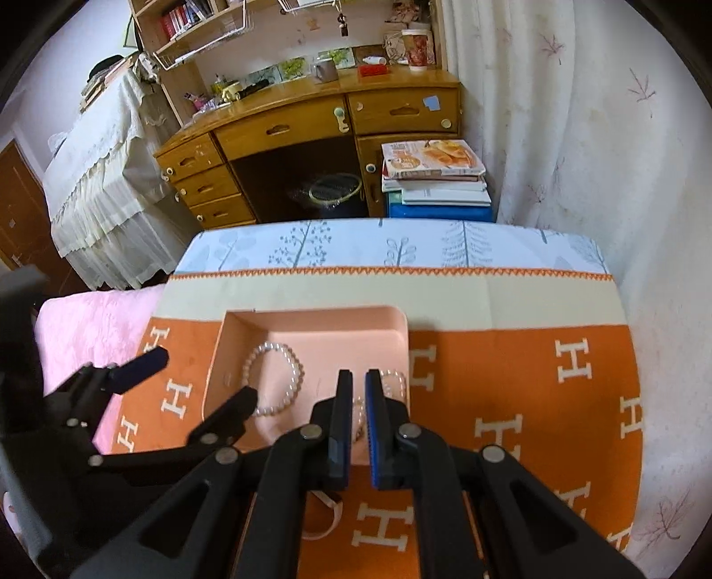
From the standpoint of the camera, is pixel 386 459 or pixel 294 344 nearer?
pixel 386 459

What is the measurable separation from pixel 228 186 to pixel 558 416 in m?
1.21

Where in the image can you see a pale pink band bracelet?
(327,517)

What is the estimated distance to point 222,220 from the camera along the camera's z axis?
3.673 feet

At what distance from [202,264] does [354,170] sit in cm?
101.8

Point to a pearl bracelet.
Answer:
(275, 379)

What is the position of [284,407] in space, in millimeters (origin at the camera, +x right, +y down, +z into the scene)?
(-69, 96, 241)

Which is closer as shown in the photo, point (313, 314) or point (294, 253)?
point (313, 314)

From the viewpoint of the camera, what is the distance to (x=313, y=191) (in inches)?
45.16

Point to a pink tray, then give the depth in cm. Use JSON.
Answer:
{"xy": [312, 317], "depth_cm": 25.2}

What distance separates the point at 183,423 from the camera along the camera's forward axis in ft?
0.81

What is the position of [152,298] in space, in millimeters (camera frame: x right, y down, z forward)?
(-533, -22, 564)

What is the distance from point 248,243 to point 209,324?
139 millimetres

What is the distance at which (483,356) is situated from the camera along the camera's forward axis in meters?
0.23

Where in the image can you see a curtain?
[579,134]

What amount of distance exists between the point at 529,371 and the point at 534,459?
85 millimetres

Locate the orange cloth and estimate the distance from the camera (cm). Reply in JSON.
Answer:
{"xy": [512, 383], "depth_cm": 21.4}

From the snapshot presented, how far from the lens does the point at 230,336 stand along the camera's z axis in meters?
0.25

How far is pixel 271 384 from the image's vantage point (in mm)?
255

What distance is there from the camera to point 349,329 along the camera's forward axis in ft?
0.87

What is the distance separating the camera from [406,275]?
296 millimetres

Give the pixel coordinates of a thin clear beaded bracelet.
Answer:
(394,383)
